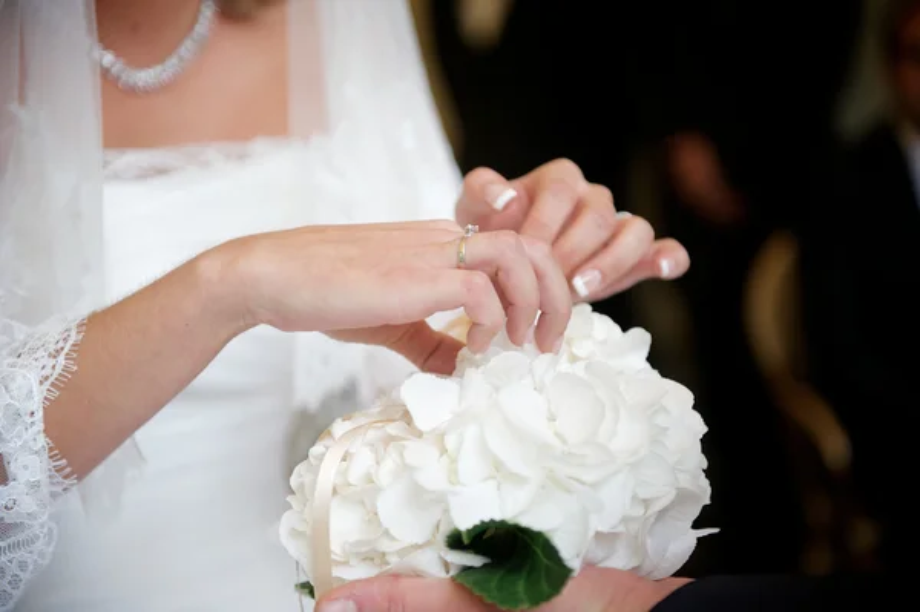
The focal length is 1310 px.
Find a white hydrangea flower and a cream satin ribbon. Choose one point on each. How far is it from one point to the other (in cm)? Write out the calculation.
White hydrangea flower: at (517, 462), depth ≈ 55.6 cm
Cream satin ribbon: at (327, 502), depth ≈ 58.1 cm
Gap in the image plane ≈ 8.6 cm
Depth gap = 58.1 - 55.6 = 2.5 cm
Straight-line distance = sqrt(gap in the image plane^2 + depth gap^2) = sqrt(8.6^2 + 2.5^2) = 9.0 cm
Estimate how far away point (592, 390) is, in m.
0.57
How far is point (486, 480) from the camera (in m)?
0.56
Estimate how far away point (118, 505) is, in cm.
79.6
